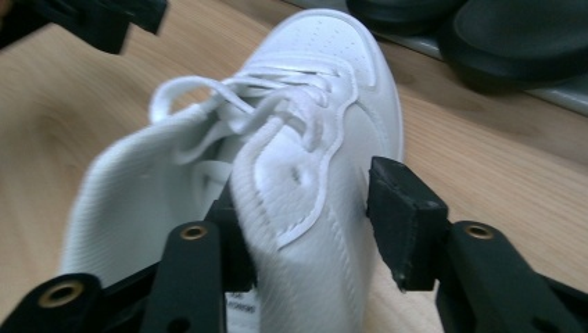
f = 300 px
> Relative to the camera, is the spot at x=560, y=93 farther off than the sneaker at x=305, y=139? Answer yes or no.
Yes
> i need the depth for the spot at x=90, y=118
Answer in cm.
About 26.4cm
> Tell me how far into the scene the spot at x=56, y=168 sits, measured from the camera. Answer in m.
About 0.237m
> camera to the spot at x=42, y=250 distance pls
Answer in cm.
About 19.7cm
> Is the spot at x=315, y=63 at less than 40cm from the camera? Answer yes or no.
Yes
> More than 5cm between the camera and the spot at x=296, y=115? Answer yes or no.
Yes
